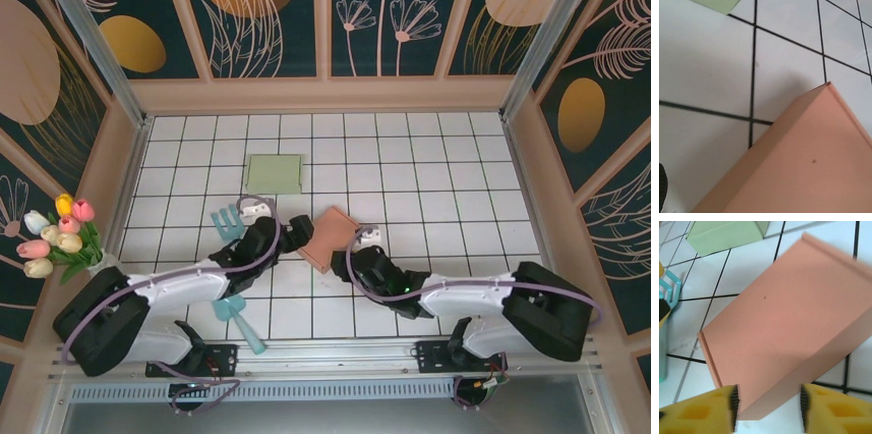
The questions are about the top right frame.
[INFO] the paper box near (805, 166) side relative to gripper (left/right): Right.
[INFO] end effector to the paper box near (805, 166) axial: 5.8 centimetres.
